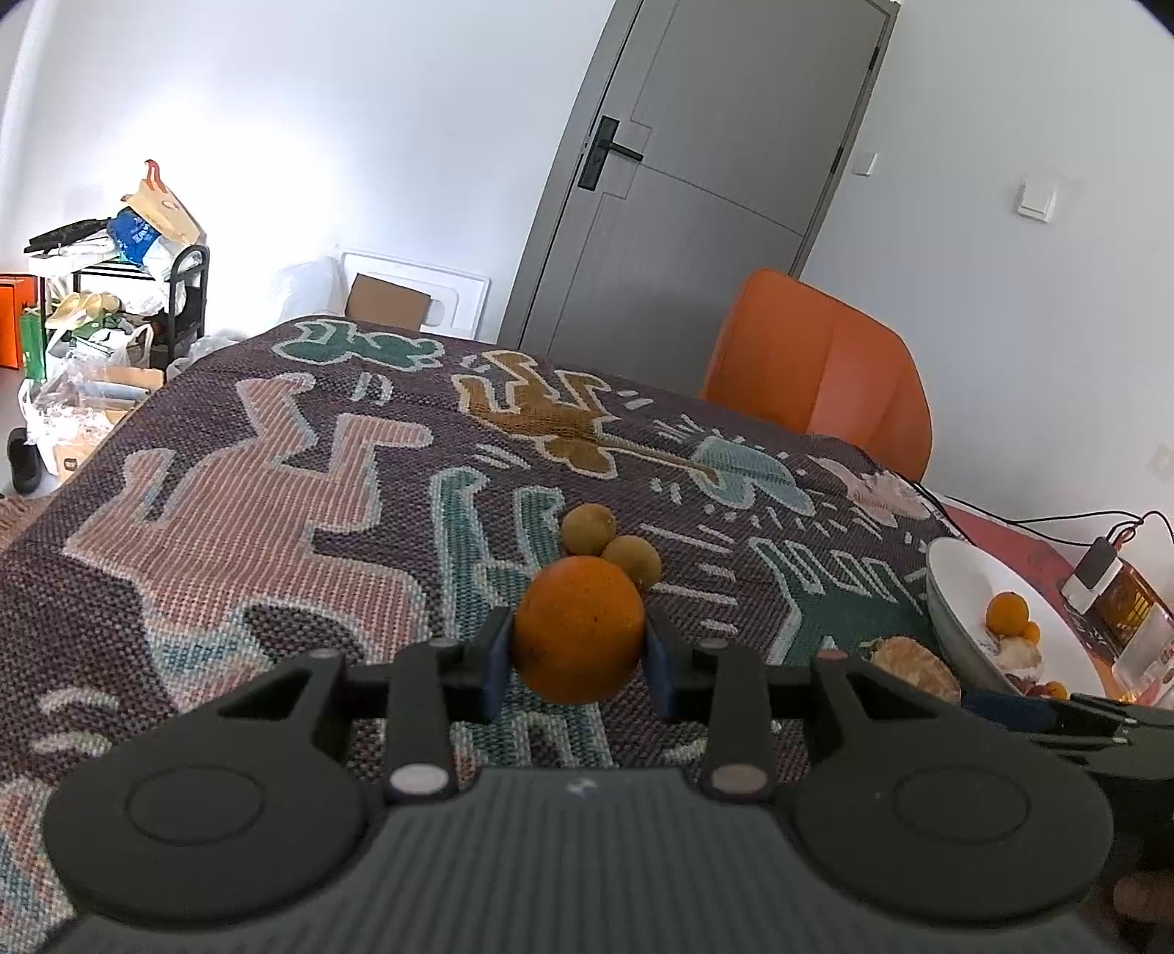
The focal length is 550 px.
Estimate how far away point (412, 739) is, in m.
0.068
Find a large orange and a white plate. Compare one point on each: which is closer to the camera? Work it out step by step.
Large orange: at (580, 614), depth ~ 12.3 cm
White plate: at (963, 574), depth ~ 35.4 cm
Compare the depths: 12.3 < 35.4
Closer: large orange
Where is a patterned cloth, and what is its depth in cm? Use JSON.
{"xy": [332, 481], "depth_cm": 24.8}
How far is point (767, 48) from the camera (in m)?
1.210
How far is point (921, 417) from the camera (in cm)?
81.4
